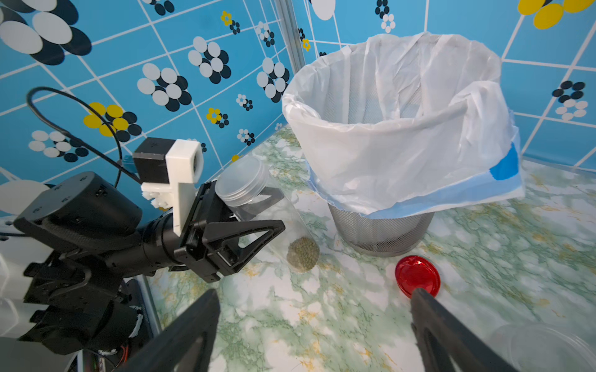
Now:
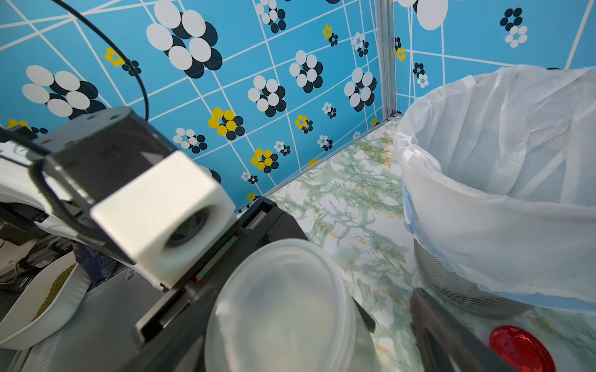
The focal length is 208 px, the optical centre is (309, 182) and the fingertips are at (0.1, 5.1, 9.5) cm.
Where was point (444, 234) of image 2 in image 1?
[330, 178]
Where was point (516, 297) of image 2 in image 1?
[386, 213]
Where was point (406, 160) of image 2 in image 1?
[288, 113]
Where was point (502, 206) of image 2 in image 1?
[357, 132]
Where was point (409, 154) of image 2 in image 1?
[290, 107]
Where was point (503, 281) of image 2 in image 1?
[379, 205]
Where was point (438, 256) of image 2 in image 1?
[337, 205]
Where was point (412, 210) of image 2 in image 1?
[309, 168]
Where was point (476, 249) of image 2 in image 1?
[357, 184]
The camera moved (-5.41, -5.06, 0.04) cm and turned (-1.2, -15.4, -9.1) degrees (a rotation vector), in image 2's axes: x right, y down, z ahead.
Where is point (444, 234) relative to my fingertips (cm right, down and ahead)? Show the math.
Match in image 1: (330, 178)
Lens distortion: small
Without the rotation = (330, 178) rotated by (1.2, 15.4, 9.1) degrees = (390, 181)
Disparity in x = 390 − 444 = -54 px
Pixels from centre = 390 − 309 = 81 px
Depth = (focal length × move right − pixels from centre × move ahead) / disparity = (208 × (-5.41) − 81 × 0.04) / (-54) = (-1125.28 − 3.24) / (-54) = -1128.52 / (-54) = 20.9 cm
Right of the camera ≈ 13.5 cm
Down from the camera ≈ 5.0 cm
From the fingertips = (right, down, depth) − fingertips = (13.5, 5.0, 20.9) − (0.1, 5.1, 9.5) = (13.4, -0.1, 11.4) cm
Between the fingers? no
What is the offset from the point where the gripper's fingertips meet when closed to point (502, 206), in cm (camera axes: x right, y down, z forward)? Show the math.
Match in image 1: (357, 132)
Lens distortion: small
Without the rotation = (357, 132) rotated by (1.2, 15.4, 9.1) degrees = (431, 135)
Disparity in x = 431 − 502 = -71 px
Pixels from centre = 431 − 309 = 122 px
Depth = (focal length × move right − pixels from centre × move ahead) / disparity = (208 × (-5.41) − 122 × 0.04) / (-71) = (-1125.28 − 4.88) / (-71) = -1130.16 / (-71) = 15.9 cm
Right of the camera = (x − centre x) × depth / focal length = (502 − 309) × 15.9 / 208 = 14.8 cm
Down from the camera = (y − centre y) × depth / focal length = (206 − 182) × 15.9 / 208 = 1.8 cm
From the fingertips = (right, down, depth) − fingertips = (14.8, 1.8, 15.9) − (0.1, 5.1, 9.5) = (14.7, -3.3, 6.4) cm
Between the fingers? no
